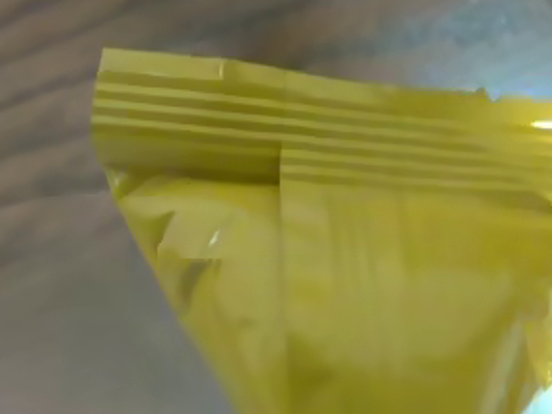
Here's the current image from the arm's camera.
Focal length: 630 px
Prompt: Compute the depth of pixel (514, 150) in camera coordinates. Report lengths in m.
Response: 0.063 metres

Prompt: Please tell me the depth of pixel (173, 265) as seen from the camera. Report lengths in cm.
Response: 7.0 centimetres

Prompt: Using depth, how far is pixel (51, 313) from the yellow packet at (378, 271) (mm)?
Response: 186 millimetres

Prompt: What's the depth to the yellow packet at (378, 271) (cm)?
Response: 6.1 centimetres

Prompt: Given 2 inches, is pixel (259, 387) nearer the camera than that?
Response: No

